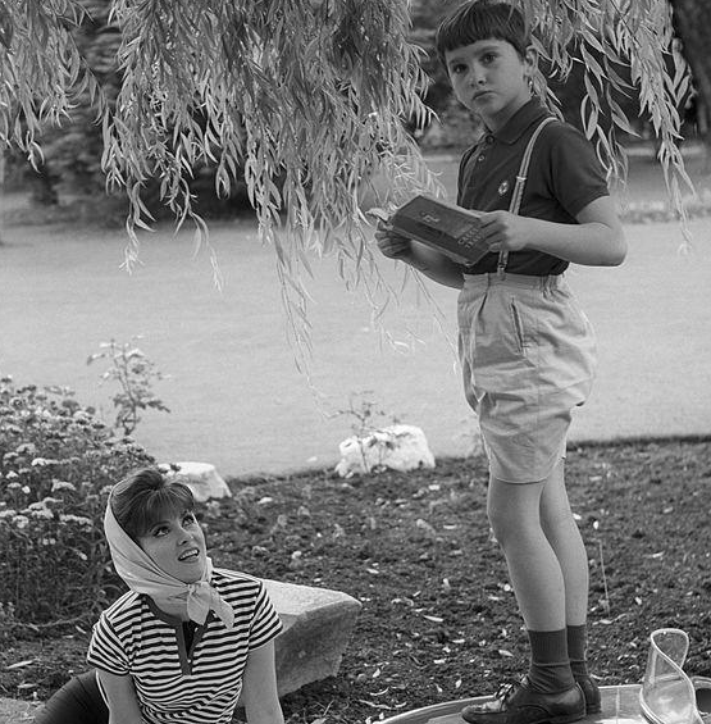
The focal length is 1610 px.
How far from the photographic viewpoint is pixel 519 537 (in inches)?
137

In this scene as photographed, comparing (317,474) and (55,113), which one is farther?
(317,474)

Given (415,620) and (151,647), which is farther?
(415,620)

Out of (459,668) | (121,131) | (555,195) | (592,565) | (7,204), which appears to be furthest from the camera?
(7,204)

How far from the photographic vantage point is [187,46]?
12.8ft

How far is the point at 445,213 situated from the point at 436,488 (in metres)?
4.49

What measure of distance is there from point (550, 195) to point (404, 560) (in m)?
3.24

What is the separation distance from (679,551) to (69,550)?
241 centimetres

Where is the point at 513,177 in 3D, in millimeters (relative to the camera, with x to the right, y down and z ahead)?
(343, -403, 3547)

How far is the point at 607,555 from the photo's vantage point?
21.3 feet

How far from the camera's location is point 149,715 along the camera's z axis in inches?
156

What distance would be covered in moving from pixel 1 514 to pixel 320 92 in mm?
2659

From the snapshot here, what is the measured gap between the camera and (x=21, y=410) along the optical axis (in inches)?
276

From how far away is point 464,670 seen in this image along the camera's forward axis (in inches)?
207

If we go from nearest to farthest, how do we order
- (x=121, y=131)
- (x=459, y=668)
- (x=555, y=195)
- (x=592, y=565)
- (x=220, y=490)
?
(x=555, y=195) < (x=121, y=131) < (x=459, y=668) < (x=592, y=565) < (x=220, y=490)

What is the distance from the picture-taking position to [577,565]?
359 cm

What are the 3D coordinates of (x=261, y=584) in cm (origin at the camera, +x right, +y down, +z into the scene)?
(-23, 55, 396)

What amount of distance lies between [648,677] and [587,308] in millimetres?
9831

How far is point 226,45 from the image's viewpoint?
388 cm

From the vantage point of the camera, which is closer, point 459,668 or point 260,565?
point 459,668

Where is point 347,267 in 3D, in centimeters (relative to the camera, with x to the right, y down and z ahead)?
(-2, -27, 454)

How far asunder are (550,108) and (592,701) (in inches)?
58.6

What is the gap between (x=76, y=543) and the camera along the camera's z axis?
6278mm
